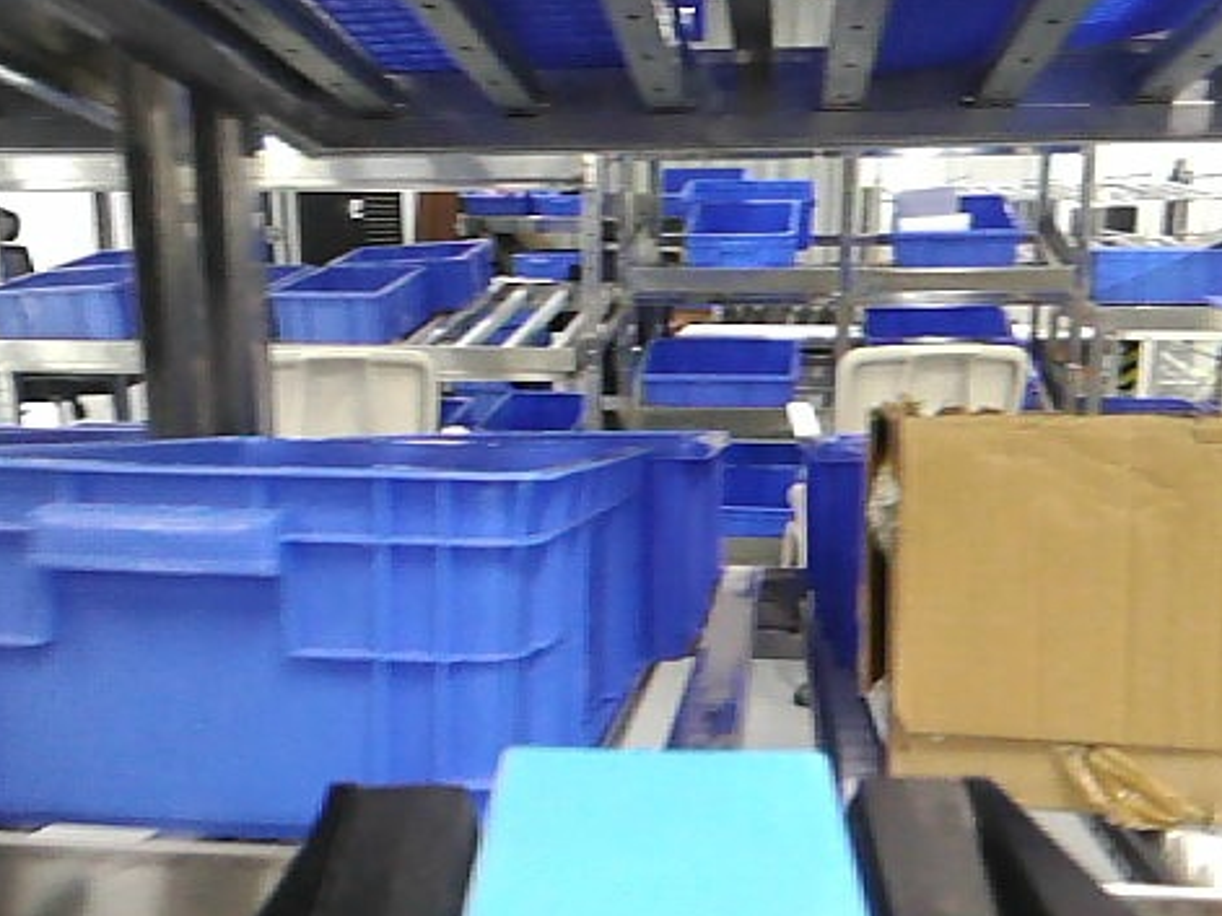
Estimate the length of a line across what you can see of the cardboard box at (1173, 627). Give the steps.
Actual span ≈ 18.6 cm
Edge pixels: (1173, 825), (1175, 420)
Span in pixels = √((1175 − 1173)² + (825 − 420)²) = 405 px
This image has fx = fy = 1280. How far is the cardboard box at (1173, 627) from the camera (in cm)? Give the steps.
Depth = focal length × actual span / span in pixels = 1280 × 18.6 / 405 = 58.8 cm
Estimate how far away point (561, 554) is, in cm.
54.9
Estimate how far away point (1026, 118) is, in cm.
108.9
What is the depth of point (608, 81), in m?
1.083
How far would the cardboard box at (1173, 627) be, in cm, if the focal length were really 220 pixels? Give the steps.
Depth = focal length × actual span / span in pixels = 220 × 18.6 / 405 = 10.1 cm
